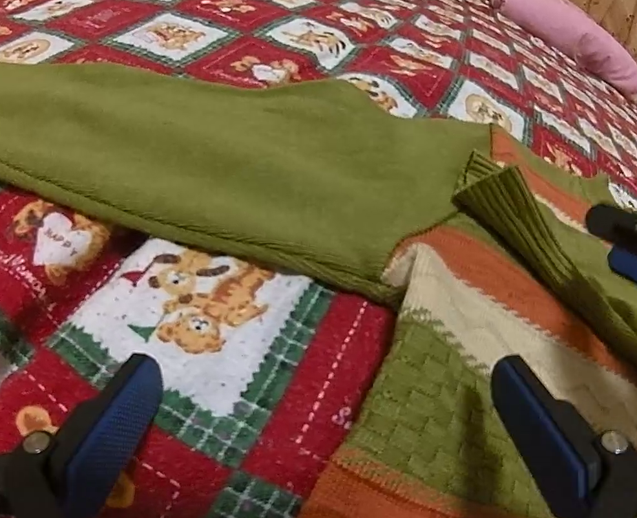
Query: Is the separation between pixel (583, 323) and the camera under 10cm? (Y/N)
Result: N
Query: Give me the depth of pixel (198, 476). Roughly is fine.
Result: About 9cm
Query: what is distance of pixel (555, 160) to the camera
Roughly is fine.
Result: About 31cm
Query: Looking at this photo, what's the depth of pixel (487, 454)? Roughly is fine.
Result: About 11cm
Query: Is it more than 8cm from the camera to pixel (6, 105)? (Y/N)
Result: Y
